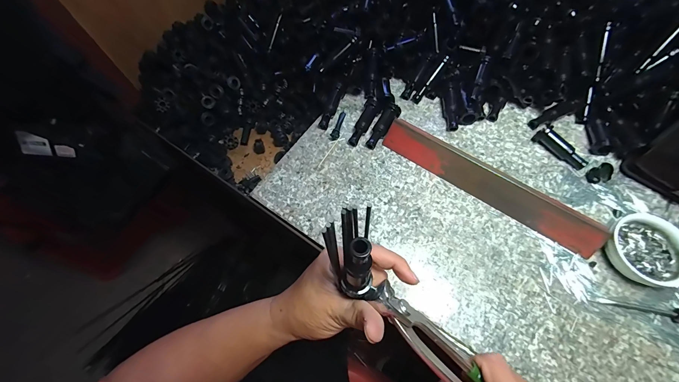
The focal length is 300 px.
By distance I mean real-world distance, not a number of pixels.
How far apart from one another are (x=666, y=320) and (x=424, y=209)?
255 mm

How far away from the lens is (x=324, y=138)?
0.40 metres

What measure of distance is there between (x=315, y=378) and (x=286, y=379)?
46mm

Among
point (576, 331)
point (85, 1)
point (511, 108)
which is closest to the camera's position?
point (576, 331)

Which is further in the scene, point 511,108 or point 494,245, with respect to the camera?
point 511,108

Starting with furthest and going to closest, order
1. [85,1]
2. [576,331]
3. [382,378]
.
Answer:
[382,378] > [85,1] > [576,331]

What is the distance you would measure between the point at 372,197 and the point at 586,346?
0.835 feet

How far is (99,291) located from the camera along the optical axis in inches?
42.87

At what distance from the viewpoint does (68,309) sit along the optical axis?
1041mm

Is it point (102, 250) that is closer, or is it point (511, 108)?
point (511, 108)

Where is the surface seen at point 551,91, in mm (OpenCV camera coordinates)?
(273, -128, 380)

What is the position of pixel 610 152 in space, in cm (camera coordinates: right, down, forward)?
(34.3, -4.9, 37.6)

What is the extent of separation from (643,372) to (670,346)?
41 mm

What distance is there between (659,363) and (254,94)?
0.54 metres

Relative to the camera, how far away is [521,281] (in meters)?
0.31

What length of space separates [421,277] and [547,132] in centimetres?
24.6

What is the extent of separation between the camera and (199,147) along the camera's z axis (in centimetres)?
41.6

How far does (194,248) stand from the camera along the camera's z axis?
1211 mm

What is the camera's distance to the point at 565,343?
0.947 ft

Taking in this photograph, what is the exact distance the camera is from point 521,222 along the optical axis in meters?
0.34

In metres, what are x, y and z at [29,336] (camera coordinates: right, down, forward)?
(-1.016, 0.476, 0.970)

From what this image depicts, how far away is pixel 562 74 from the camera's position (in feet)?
1.22

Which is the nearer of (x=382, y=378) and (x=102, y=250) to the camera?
(x=382, y=378)
